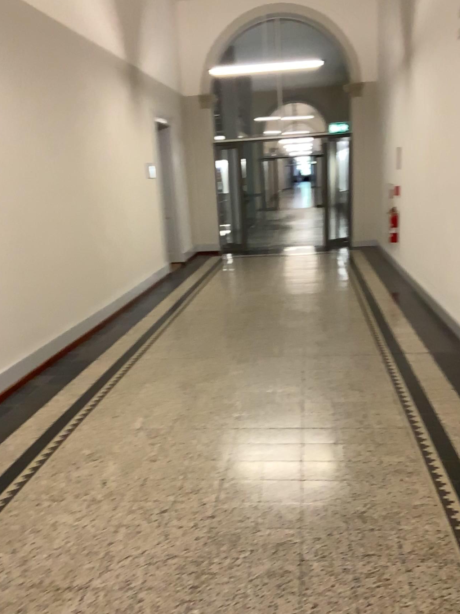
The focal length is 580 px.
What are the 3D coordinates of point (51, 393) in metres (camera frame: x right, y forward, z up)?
(-1.31, 4.29, -0.64)

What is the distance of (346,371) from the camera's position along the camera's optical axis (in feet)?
14.3

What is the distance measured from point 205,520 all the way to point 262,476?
444mm

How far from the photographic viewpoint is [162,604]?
2.09 m

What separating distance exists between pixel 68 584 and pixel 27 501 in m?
0.73

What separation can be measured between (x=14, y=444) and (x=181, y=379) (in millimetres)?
1365

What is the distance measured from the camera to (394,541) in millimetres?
2339

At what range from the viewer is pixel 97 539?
2.50m

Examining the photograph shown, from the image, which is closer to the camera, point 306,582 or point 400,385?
point 306,582

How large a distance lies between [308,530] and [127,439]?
1394mm

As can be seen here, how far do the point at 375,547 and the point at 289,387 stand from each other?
1863 mm

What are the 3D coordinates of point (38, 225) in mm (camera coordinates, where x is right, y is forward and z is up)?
(-1616, 4935, 686)

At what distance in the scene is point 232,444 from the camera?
331 centimetres

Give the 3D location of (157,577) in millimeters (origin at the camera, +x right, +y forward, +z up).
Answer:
(-281, 2236, -1044)

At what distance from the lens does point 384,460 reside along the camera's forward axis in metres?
3.00

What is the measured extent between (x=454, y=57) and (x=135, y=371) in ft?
12.0

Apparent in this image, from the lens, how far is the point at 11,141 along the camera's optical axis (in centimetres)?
450

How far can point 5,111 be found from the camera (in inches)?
174

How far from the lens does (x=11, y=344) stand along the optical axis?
4454mm
